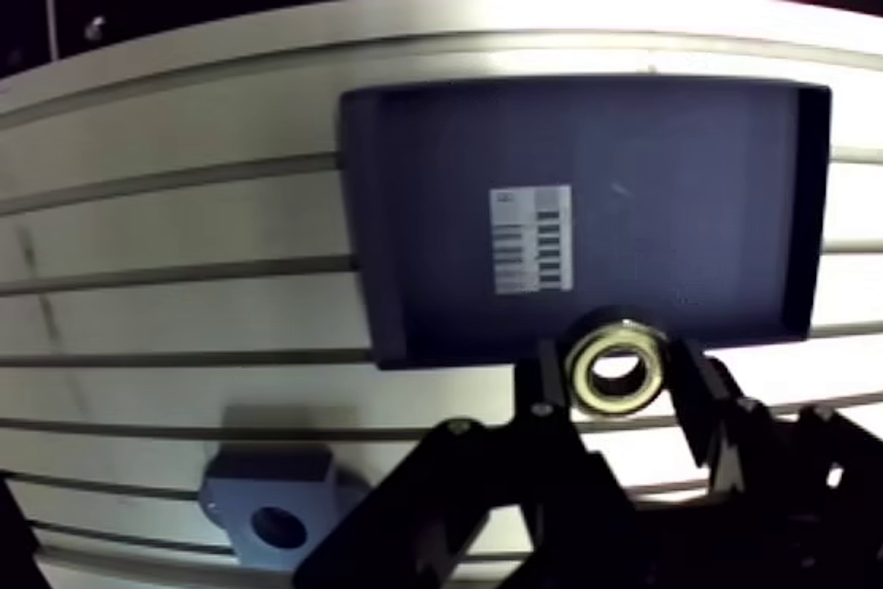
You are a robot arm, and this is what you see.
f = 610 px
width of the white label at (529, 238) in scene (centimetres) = 3.7
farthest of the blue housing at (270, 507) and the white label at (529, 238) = blue housing
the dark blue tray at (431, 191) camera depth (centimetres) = 26.6
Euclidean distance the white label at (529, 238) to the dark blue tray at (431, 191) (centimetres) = 4.9
